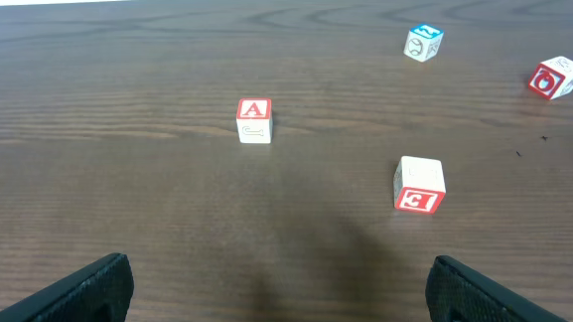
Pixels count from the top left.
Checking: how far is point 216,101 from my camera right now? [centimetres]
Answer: 35.3 centimeters
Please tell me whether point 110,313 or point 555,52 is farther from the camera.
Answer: Point 555,52
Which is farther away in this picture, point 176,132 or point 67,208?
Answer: Point 176,132
